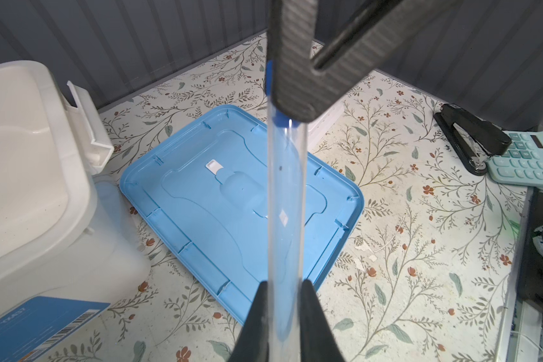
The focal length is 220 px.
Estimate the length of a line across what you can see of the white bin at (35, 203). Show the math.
Actual size: about 22.8 cm
Edges: (62, 96), (62, 338)
Size in pixels = 338 - 96 = 242 px
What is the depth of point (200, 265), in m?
0.285
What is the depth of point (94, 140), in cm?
17.6
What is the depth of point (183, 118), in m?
0.439
